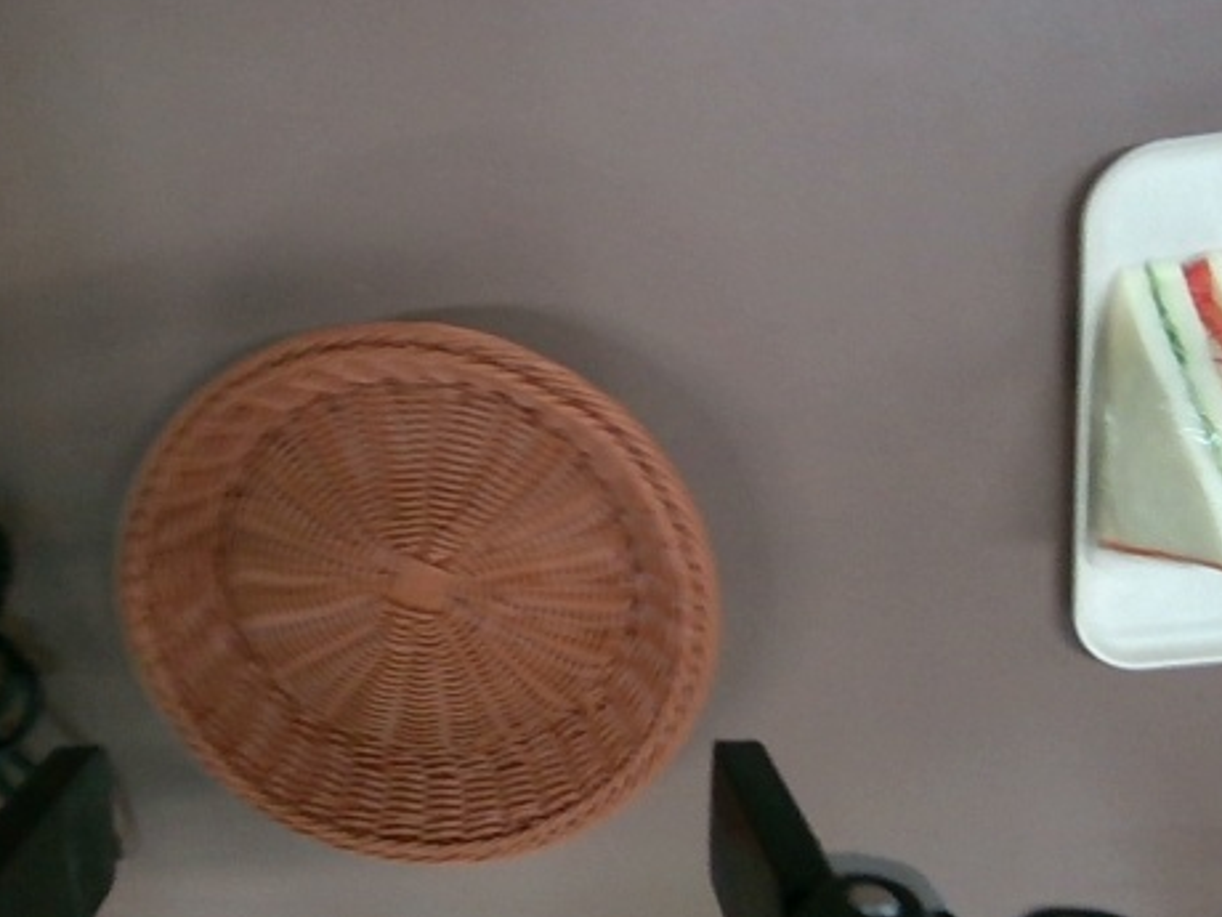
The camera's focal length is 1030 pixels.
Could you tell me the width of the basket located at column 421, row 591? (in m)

0.292 meters.

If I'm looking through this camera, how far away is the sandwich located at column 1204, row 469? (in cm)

42.1 centimeters.

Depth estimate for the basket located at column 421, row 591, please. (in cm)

53.8 centimeters.

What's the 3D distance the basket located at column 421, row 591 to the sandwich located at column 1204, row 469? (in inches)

14.2 inches.

